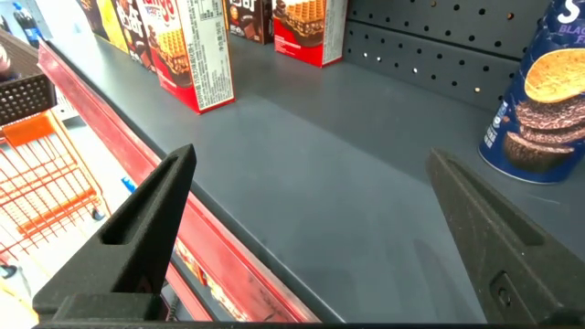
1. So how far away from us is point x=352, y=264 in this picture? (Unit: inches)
8.2 in
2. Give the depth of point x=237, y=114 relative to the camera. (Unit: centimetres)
34.3 cm
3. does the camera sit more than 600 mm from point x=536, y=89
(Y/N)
N
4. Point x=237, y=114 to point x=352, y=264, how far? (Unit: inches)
8.3 in
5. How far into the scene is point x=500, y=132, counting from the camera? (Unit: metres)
0.268 m
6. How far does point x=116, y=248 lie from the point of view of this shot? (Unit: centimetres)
7.5 cm
